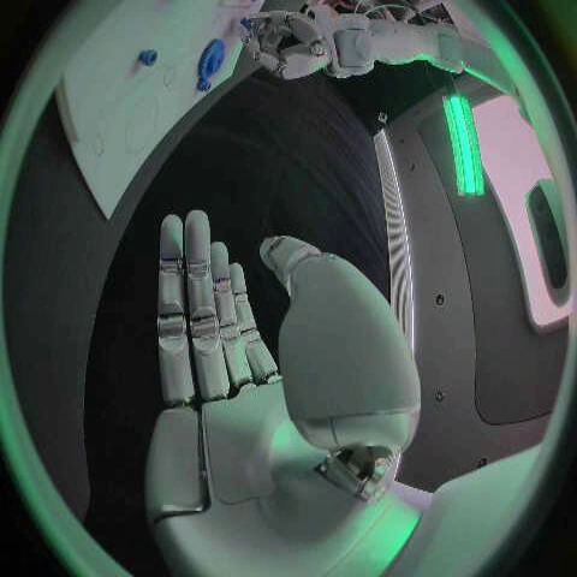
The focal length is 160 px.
What's the range from the camera to the spot at pixel <421, 266>?
A. 5.0 feet
B. 3.0 feet
-> A.
